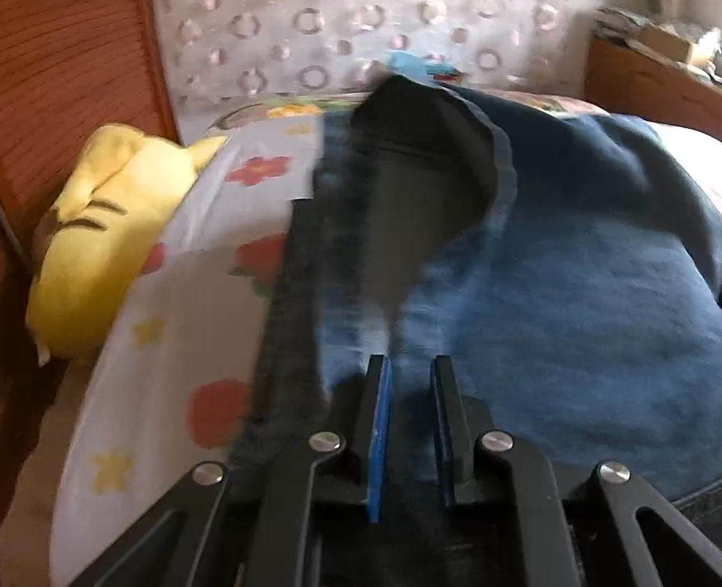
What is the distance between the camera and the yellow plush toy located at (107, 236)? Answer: 15.3 in
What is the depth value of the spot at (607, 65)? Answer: 58.8 in
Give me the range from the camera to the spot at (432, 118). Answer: 6.4 in
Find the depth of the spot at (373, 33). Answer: 64.0 in
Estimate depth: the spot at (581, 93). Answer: 70.5 in
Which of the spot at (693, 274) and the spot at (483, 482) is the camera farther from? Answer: The spot at (693, 274)
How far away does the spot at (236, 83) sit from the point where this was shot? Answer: 69.1 in
